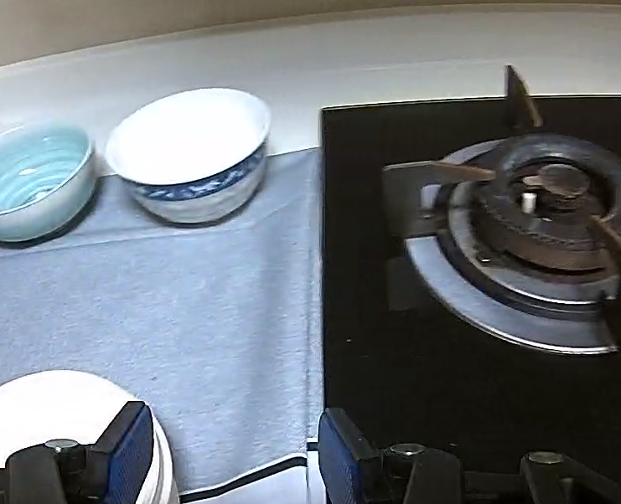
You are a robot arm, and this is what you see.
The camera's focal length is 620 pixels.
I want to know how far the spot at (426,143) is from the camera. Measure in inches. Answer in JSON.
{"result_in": 19.3}
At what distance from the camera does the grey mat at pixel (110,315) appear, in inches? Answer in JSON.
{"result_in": 15.0}
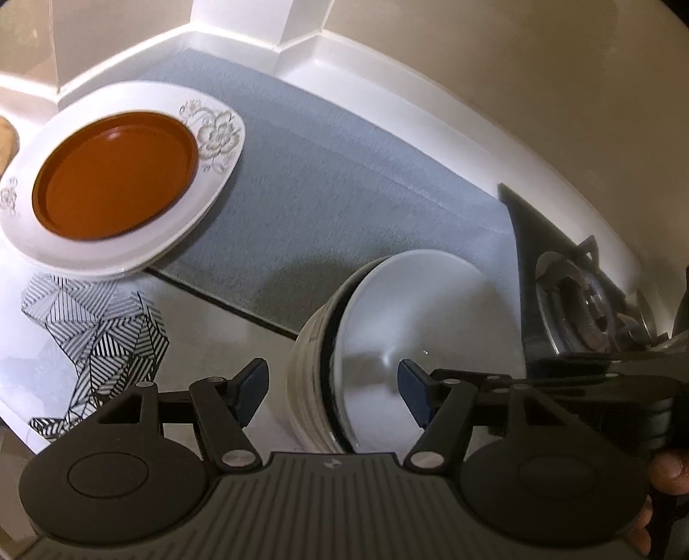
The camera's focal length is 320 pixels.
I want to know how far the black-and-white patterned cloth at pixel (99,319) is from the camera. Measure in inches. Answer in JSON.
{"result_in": 6.8}
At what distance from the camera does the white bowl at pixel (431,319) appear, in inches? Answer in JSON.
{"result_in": 7.7}
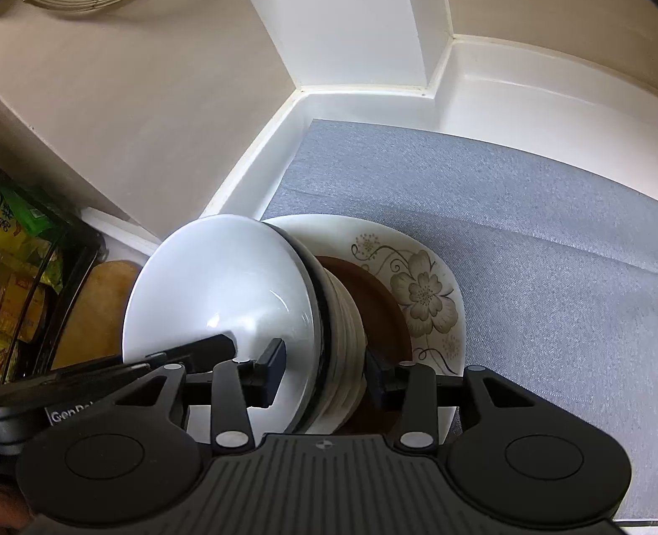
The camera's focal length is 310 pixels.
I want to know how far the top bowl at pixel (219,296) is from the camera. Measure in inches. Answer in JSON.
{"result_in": 6.1}
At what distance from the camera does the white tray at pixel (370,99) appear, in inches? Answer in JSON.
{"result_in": 10.8}
